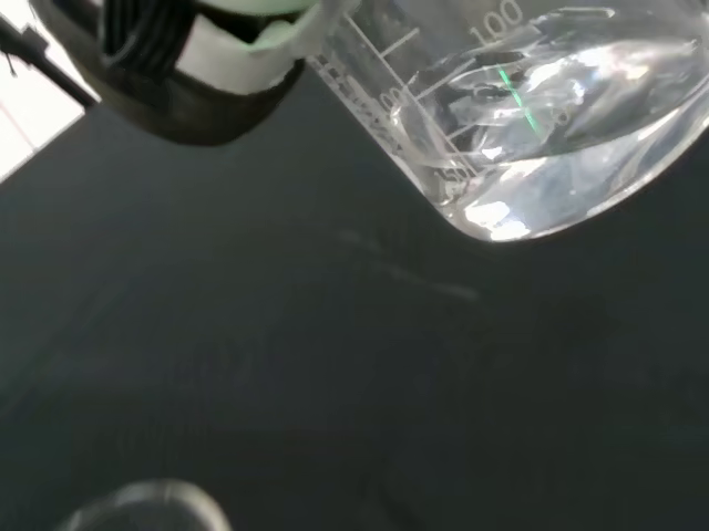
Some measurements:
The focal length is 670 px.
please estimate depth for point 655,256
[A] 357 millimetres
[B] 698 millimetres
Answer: A
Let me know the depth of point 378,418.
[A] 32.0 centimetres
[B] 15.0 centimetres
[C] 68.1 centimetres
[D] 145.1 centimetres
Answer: A
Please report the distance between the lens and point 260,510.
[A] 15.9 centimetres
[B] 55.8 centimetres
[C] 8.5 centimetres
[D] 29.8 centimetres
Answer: D
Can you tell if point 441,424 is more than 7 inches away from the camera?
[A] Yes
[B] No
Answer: A
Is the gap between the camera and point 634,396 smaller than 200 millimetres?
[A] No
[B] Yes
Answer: A
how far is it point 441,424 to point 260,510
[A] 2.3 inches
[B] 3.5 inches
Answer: B
